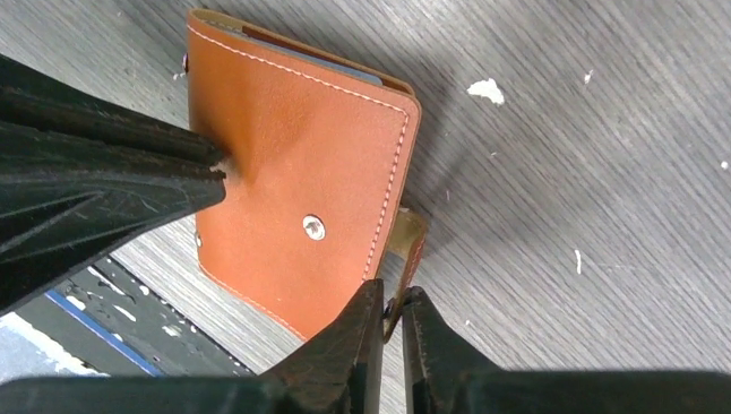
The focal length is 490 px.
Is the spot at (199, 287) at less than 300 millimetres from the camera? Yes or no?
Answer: Yes
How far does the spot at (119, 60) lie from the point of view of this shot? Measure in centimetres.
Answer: Maybe 18.1 centimetres.
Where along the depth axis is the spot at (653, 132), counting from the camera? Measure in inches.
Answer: I'd estimate 5.1 inches.
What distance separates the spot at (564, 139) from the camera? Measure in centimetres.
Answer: 13.9 centimetres, roughly.
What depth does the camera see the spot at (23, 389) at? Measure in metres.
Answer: Estimated at 0.035 metres.
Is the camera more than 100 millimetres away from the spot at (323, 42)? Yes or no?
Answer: Yes
